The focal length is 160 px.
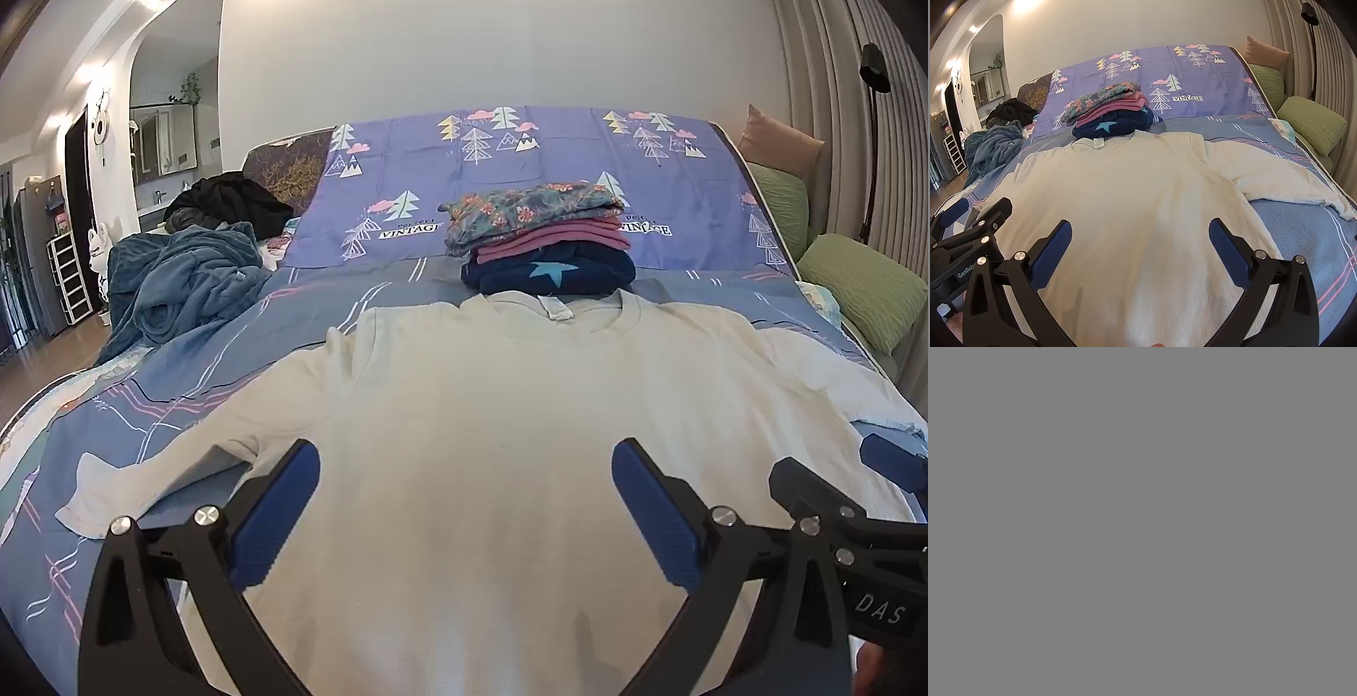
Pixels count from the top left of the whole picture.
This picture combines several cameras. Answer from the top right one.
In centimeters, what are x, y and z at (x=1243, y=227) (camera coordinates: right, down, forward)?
(10.5, 5.5, 14.0)

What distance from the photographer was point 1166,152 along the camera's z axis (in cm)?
29.0

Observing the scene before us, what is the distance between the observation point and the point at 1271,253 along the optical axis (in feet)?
0.343

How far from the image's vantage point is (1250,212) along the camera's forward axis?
0.147 meters

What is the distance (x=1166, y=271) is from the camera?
122 mm

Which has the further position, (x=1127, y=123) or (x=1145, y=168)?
(x=1127, y=123)

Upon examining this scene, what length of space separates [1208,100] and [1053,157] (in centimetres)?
77.6

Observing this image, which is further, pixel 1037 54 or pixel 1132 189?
pixel 1037 54

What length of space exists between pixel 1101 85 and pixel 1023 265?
111.6 cm

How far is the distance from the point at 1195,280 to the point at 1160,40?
1419 millimetres

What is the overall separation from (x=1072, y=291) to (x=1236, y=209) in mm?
184

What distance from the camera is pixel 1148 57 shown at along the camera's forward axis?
95.3 cm

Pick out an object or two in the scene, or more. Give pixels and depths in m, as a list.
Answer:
- shirt (1130,200): 0.202 m

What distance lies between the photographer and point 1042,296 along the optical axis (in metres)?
0.098

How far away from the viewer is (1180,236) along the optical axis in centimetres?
15.0

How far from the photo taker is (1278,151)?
28.5 cm

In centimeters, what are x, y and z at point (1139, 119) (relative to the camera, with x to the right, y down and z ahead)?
(-0.5, -13.4, 38.9)

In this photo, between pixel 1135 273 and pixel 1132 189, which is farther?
pixel 1132 189
